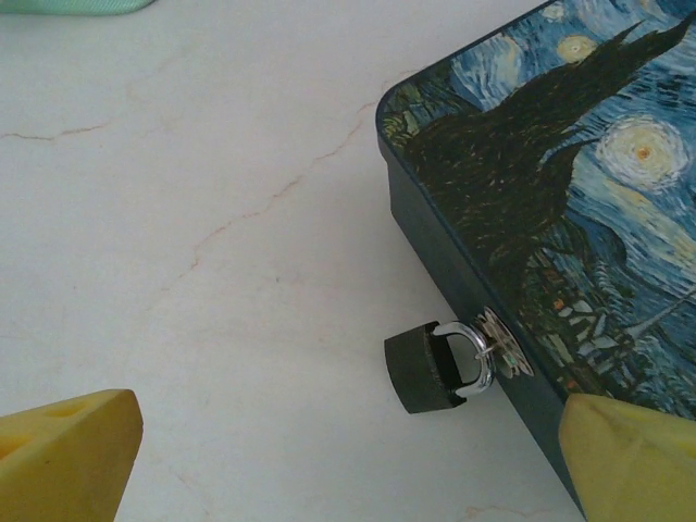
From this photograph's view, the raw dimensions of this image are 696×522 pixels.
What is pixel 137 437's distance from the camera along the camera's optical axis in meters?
0.094

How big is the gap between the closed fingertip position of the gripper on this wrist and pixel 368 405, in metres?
0.094

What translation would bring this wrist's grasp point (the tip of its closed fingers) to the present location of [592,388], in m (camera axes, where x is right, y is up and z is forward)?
(0.061, 0.001, 0.013)

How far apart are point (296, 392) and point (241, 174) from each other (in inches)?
4.49

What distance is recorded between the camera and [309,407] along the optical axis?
7.31 inches

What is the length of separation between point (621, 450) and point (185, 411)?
172 millimetres

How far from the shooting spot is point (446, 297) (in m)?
0.184

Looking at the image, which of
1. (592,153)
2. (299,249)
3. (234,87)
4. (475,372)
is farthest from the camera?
(234,87)

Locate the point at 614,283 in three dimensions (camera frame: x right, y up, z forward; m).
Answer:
(0.072, -0.006, 0.113)

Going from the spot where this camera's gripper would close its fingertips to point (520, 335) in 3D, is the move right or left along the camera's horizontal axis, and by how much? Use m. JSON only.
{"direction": "right", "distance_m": 0.045}

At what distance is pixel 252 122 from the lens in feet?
0.764

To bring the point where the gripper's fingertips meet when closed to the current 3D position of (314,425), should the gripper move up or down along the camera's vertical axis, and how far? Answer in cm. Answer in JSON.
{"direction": "down", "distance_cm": 3.7}

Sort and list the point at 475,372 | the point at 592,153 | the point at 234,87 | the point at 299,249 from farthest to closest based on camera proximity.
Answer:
the point at 234,87, the point at 299,249, the point at 475,372, the point at 592,153

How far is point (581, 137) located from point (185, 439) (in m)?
0.193

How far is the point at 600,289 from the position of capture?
11.3 centimetres

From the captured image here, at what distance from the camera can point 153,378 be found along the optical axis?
198 mm

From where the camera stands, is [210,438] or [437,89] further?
[210,438]

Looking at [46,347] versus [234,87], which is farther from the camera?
[234,87]

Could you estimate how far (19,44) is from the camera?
273 mm

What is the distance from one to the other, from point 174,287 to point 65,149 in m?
0.114

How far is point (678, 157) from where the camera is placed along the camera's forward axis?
0.120 metres

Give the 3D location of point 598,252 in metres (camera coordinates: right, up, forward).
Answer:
(0.069, 0.002, 0.116)

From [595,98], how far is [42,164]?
0.275 metres

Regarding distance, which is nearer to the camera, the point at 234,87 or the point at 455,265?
the point at 455,265

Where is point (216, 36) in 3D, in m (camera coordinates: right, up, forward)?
(-0.077, 0.135, 0.254)

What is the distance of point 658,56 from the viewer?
0.130 m

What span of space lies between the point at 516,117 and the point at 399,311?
0.314 ft
